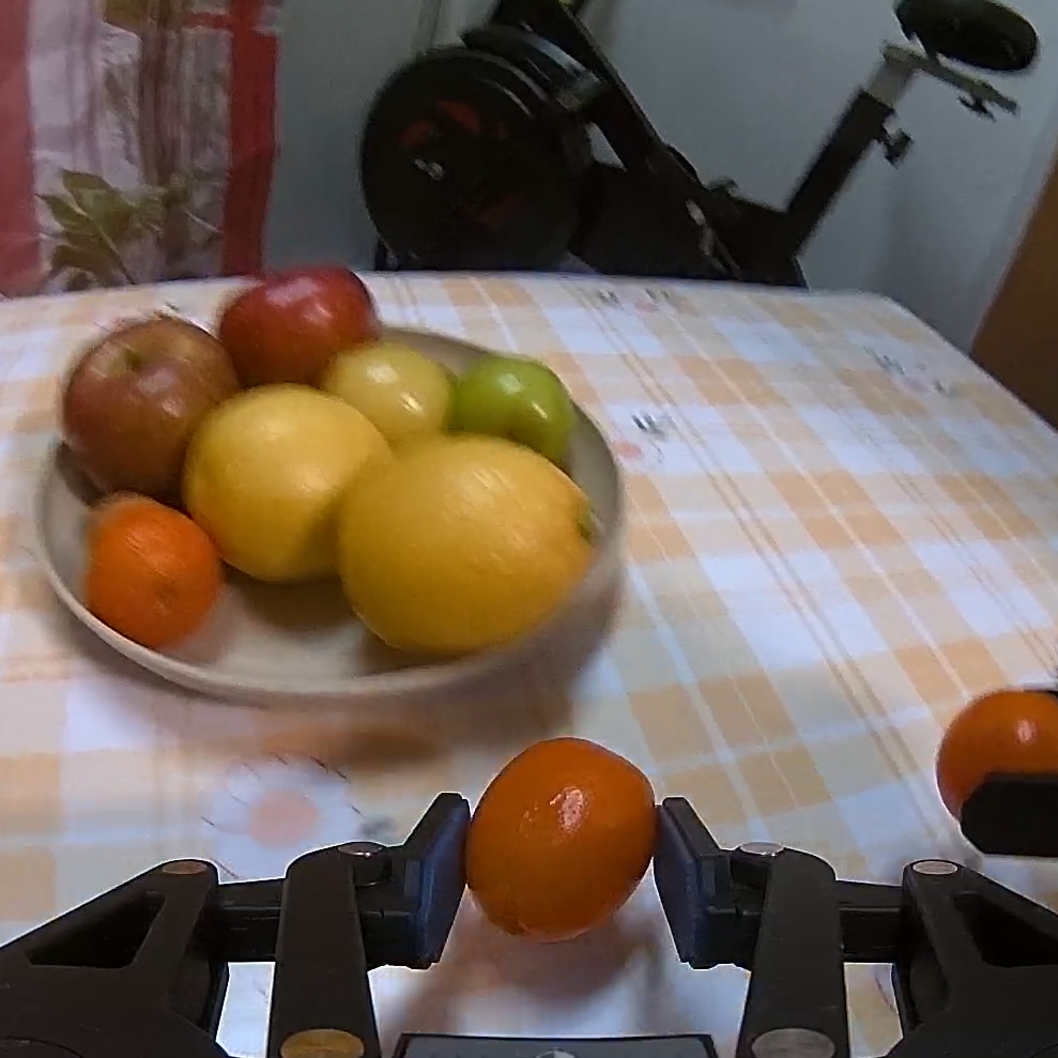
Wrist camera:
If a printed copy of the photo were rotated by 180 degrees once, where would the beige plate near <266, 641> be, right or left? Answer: Right.
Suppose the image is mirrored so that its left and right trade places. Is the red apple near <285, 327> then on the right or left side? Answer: Right.
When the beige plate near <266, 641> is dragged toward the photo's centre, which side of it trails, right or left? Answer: Left.
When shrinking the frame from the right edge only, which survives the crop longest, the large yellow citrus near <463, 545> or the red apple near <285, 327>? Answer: The red apple.
